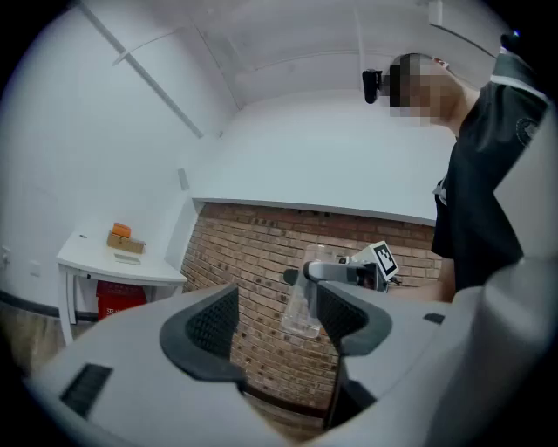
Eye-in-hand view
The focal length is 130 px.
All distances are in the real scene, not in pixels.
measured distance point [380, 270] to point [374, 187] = 656 mm
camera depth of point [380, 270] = 170 mm
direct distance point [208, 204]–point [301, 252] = 942 mm
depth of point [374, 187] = 629 mm
